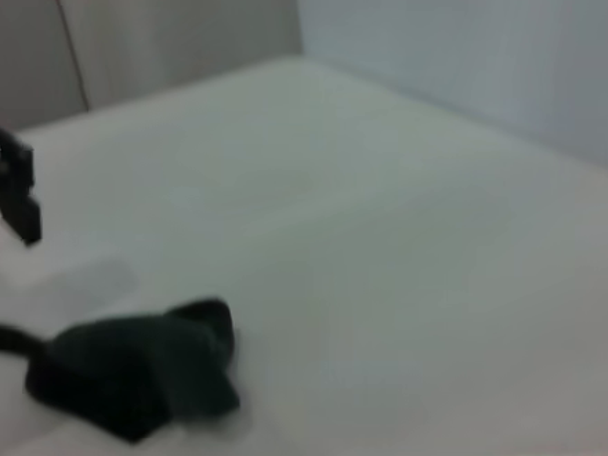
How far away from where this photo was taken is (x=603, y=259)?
457mm

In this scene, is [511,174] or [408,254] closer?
[408,254]

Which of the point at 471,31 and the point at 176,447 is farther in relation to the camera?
the point at 471,31

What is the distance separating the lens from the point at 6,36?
1924 mm

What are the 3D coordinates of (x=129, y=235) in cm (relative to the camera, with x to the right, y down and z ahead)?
(-11.2, 0.5, 53.9)

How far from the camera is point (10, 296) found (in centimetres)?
48.7

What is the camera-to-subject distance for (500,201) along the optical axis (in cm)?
52.8

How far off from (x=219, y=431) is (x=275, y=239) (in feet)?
0.568

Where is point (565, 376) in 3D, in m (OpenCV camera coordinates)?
(0.117, 0.066, 0.373)

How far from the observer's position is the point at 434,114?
0.666 metres

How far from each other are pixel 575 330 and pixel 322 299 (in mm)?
130

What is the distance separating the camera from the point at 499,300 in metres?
0.432

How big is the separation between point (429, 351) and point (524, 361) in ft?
0.145

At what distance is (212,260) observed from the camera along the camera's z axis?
0.501 meters

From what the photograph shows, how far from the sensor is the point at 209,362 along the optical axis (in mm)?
353

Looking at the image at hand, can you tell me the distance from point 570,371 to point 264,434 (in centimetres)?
14.0

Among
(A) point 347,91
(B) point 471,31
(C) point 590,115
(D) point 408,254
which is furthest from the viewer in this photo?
(A) point 347,91

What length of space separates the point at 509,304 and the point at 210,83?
44.7 cm

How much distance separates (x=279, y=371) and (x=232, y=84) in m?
0.434

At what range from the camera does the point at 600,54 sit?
527mm

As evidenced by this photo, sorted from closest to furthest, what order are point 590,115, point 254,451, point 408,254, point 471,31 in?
point 254,451 < point 408,254 < point 590,115 < point 471,31

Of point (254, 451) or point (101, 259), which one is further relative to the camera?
point (101, 259)

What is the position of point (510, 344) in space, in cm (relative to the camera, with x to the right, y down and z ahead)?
(9.9, 5.6, 39.8)
